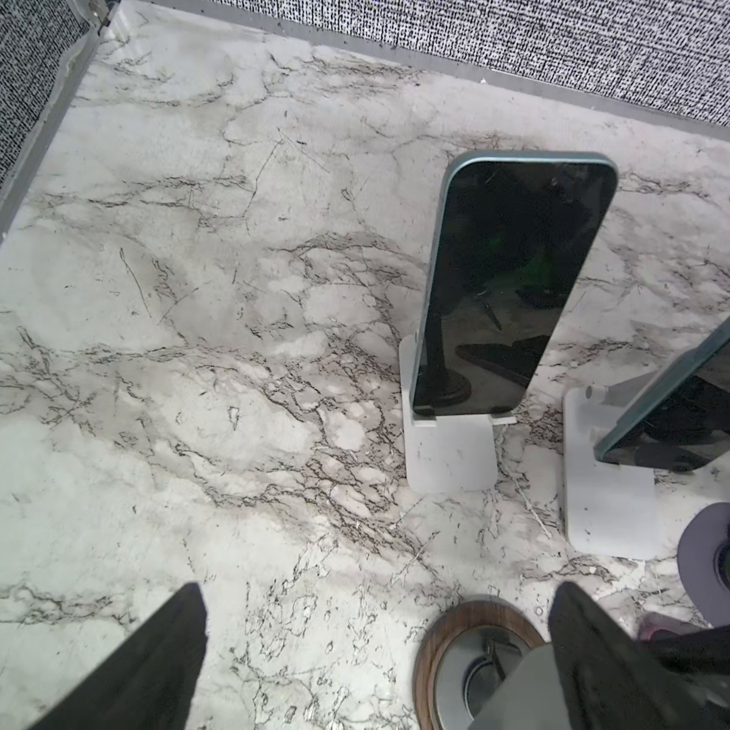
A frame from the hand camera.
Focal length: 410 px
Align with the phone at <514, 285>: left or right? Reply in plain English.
The phone at <514, 285>? right.
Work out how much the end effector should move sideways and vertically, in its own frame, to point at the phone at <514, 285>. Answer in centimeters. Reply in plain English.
You'd move 6.7 centimeters right and 3.6 centimeters up.
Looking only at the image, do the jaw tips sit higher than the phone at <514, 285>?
No.
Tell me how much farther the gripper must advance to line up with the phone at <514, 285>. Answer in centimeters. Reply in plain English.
12.5 centimeters forward.
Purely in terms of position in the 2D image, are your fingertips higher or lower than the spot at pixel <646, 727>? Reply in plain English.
The fingertips are higher in the 2D image.
